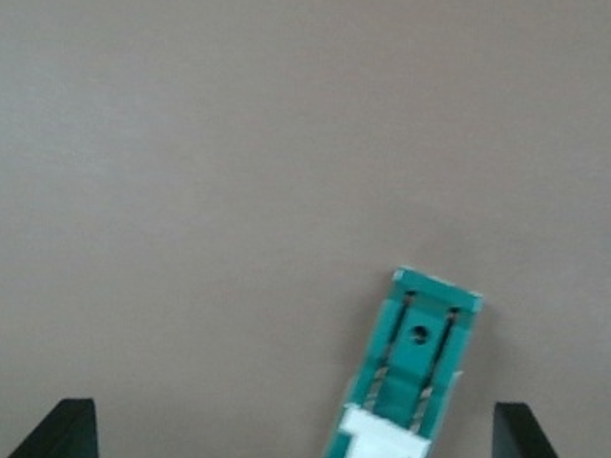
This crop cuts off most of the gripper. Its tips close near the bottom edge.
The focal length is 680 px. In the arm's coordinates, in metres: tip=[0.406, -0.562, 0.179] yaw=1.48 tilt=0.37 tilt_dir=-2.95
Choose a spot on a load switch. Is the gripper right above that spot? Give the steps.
Load switch: pixel (400, 429)
Where the gripper would land: (349, 407)
Gap right in the picture ≈ 0.022 m
Gap up in the picture ≈ -0.010 m
Picture right, in the arm's axes = (cos(yaw), sin(yaw)) = (cos(1.48), sin(1.48)) = (0.091, 0.996)
Picture up, in the arm's axes = (-sin(yaw), cos(yaw)) = (-0.996, 0.091)
Move = gap right × picture right + gap up × picture up = 0.022 × (0.091, 0.996) + (-0.010) × (-0.996, 0.091) = (0.012, 0.021) m
Target = tip + move = (0.406, -0.562) + (0.012, 0.021) = (0.418, -0.541) m
Distance to move = √(0.012² + 0.021²) = 0.024 m
Lined up (within 0.02 m)? 0.024 ≥ 0.02, so no
